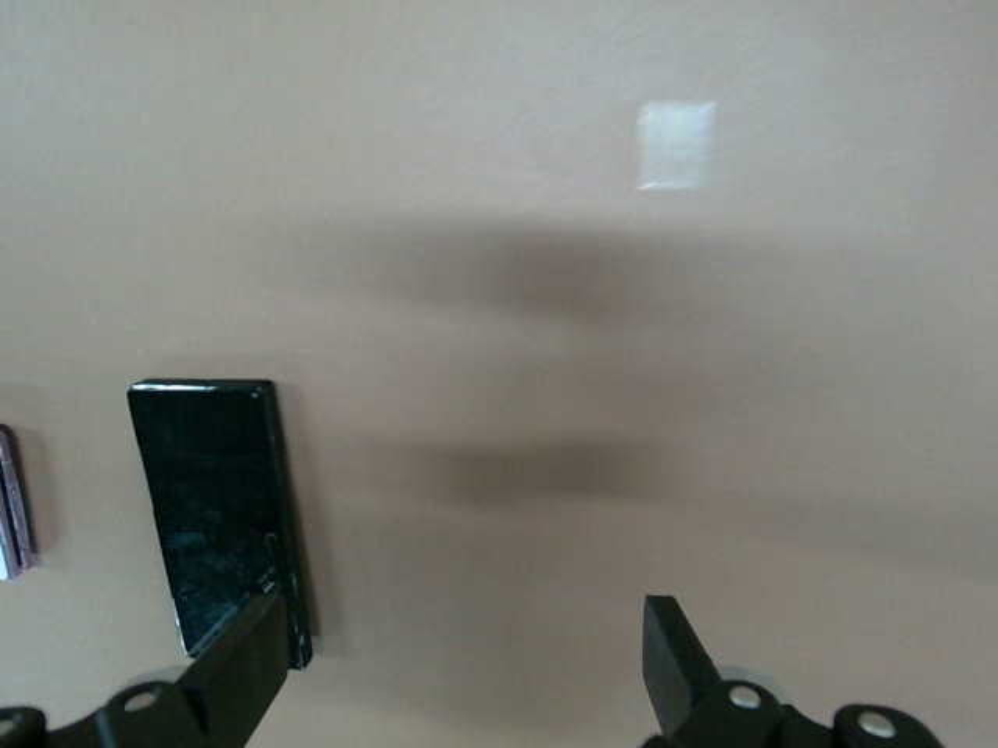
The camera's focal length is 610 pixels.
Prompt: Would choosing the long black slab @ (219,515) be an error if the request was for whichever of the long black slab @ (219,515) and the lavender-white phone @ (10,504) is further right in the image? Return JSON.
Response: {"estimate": "no"}

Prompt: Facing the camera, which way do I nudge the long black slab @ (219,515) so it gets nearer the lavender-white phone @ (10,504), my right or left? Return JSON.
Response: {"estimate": "right"}

